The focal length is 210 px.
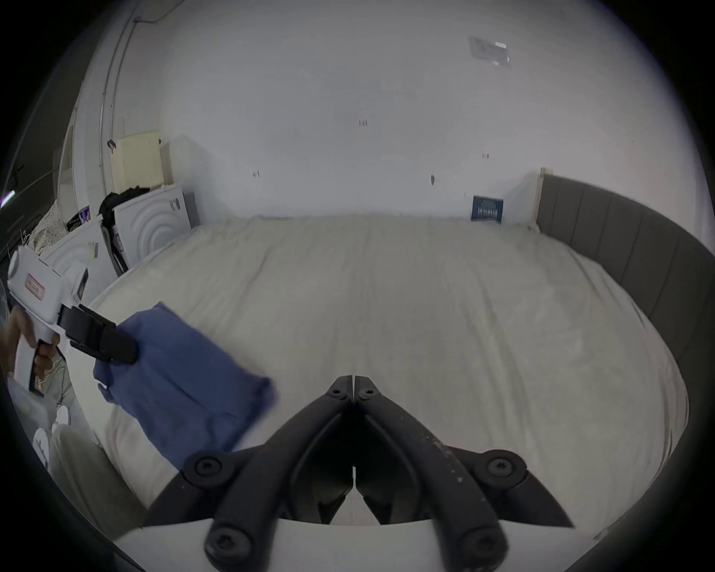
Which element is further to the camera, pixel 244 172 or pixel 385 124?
pixel 244 172

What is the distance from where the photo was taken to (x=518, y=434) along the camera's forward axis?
0.522 feet

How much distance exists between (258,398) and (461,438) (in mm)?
248

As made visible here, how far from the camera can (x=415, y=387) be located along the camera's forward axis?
24.1 cm

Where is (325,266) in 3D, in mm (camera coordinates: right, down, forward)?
(-79, -49, 507)

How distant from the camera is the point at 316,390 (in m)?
0.245

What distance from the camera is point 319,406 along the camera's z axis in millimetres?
79

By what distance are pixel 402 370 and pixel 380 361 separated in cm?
3.3

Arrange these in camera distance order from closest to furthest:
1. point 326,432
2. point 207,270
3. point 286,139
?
point 326,432 → point 207,270 → point 286,139

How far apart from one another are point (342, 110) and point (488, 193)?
854mm

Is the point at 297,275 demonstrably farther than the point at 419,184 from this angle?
No

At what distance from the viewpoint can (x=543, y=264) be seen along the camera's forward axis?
0.463 m

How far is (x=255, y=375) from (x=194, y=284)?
386mm

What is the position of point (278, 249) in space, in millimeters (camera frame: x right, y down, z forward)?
(-245, -116, 621)

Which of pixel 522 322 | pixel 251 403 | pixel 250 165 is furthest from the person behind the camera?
pixel 250 165

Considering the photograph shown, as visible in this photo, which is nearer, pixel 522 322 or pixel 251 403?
pixel 251 403

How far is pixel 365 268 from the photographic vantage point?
49.1cm

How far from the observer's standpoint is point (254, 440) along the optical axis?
0.596ft

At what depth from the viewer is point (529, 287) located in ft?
1.263

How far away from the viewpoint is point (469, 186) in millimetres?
902

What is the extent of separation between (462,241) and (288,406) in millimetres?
655

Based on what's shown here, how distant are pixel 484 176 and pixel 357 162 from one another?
0.655 metres

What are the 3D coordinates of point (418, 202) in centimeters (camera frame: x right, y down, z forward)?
(31.0, -43.1, 100.1)
